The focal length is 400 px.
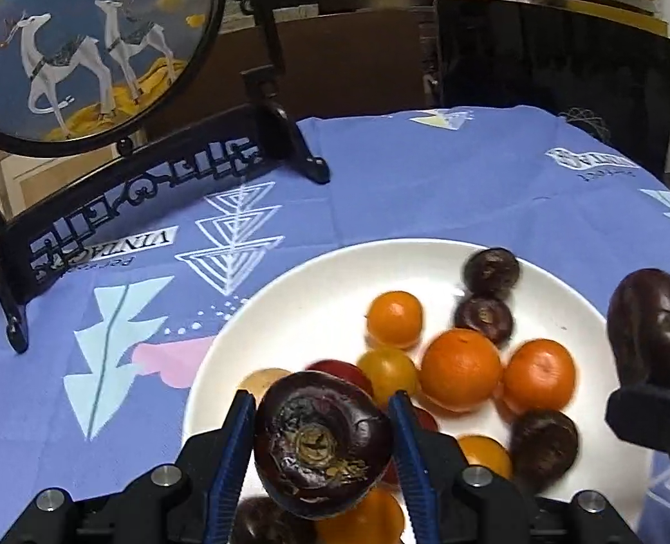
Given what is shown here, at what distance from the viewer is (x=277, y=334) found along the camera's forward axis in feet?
0.805

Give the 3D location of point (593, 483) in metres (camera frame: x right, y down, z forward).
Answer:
(0.137, 0.106, 0.152)

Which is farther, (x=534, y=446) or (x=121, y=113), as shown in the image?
(x=121, y=113)

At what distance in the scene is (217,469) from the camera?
0.078 m

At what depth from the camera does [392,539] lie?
13.7cm

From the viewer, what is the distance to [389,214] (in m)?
0.373

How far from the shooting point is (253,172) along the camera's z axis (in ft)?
1.533

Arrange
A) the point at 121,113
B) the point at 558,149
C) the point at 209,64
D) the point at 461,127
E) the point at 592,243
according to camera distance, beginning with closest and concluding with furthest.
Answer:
the point at 592,243 < the point at 121,113 < the point at 558,149 < the point at 461,127 < the point at 209,64

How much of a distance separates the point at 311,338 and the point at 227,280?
111 millimetres

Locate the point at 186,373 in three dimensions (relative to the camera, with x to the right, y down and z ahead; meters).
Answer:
(-0.101, 0.068, 0.250)

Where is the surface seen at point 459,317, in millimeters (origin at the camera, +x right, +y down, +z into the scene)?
(76, 27, 233)

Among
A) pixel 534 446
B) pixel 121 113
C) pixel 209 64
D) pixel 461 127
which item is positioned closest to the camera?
pixel 534 446

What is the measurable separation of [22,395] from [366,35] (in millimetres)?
1106

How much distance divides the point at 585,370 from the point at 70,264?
19.19 inches

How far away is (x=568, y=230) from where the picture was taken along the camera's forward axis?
322 mm

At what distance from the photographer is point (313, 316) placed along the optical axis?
0.849 ft

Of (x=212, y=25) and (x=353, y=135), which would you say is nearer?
(x=212, y=25)

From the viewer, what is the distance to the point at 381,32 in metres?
0.958

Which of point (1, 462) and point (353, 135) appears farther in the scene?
point (353, 135)

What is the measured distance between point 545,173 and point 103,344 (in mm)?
475

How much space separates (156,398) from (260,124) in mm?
332

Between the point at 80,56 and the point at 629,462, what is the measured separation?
0.510m

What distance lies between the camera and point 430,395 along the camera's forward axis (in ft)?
0.632
